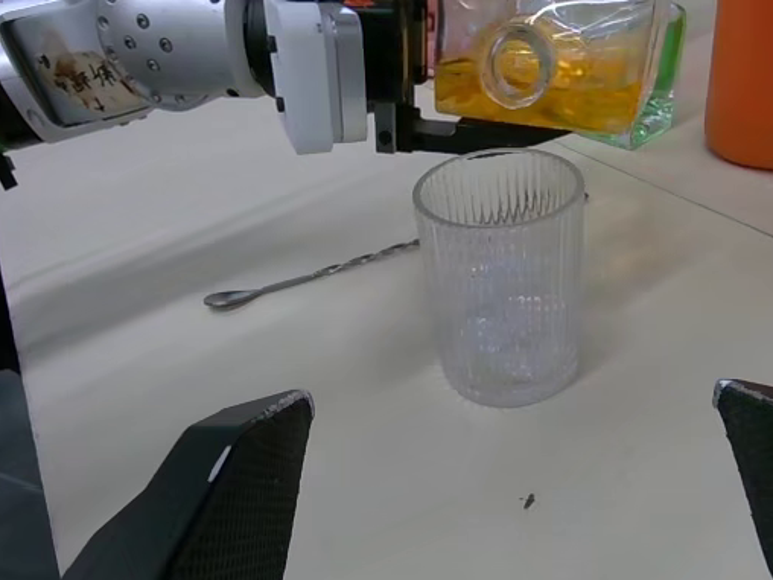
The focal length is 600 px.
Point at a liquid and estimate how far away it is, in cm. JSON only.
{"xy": [588, 98], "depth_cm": 23.4}
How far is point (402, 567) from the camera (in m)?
0.222
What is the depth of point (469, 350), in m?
0.256
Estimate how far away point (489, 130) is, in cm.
26.3
